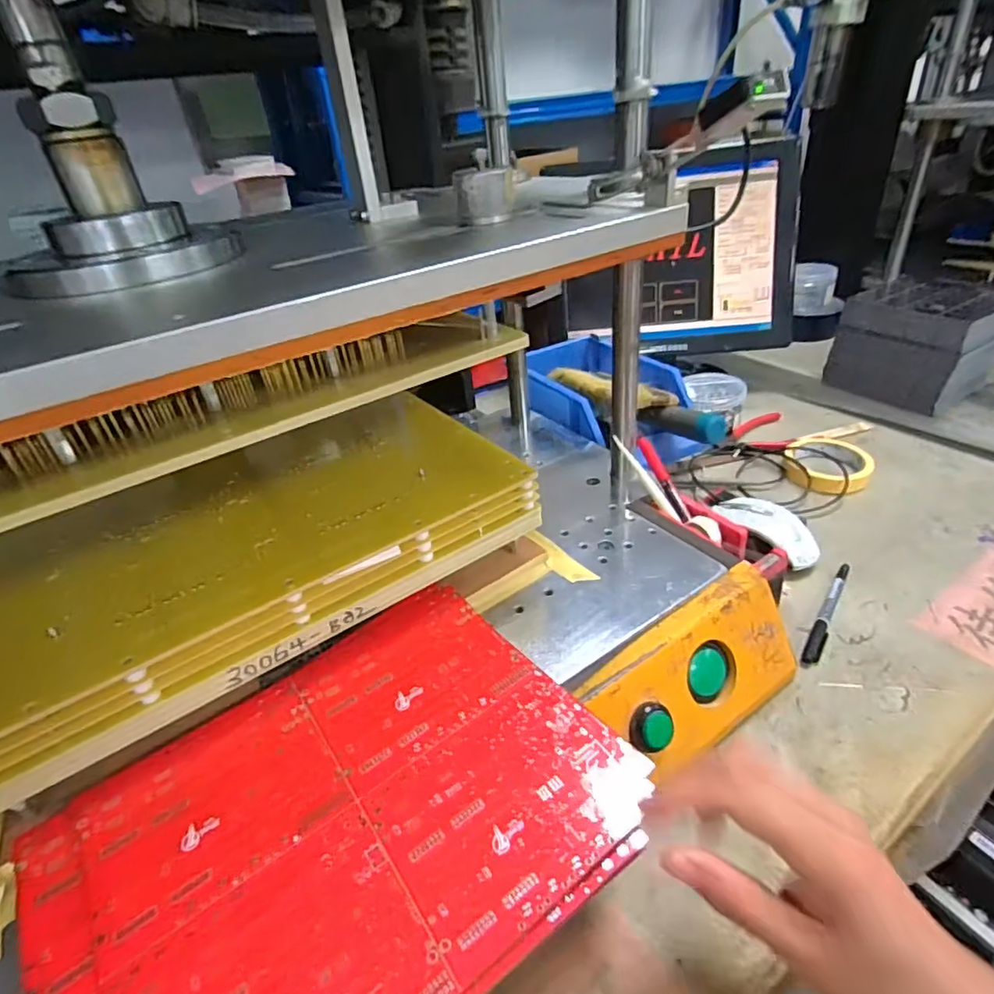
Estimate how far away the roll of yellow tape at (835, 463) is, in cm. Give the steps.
Opposite edges: (784, 462), (873, 472)
Physical size parallel to the image plane ~ 11.0 cm
Apparent size = sqrt((873 - 784)**2 + (472 - 462)**2) = 90 px
Focal length ~ 570 px
Depth = focal length * physical size / apparent size = 570 * 11.0 / 90 = 69.7 cm
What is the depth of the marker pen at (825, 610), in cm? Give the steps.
Opposite edges: (845, 564), (806, 667)
Physical size parallel to the image plane ~ 10.2 cm
Apparent size = sqrt((845 - 806)**2 + (667 - 564)**2) = 110 px
Depth = focal length * physical size / apparent size = 570 * 10.2 / 110 = 52.9 cm
